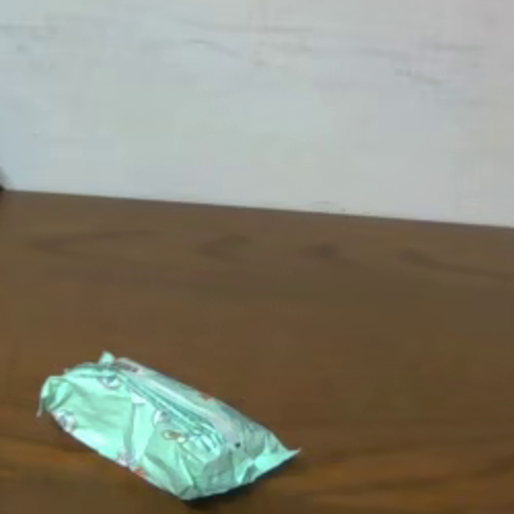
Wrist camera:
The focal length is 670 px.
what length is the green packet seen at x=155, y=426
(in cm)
10.5 cm.
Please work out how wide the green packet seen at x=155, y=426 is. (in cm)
4.7 cm.
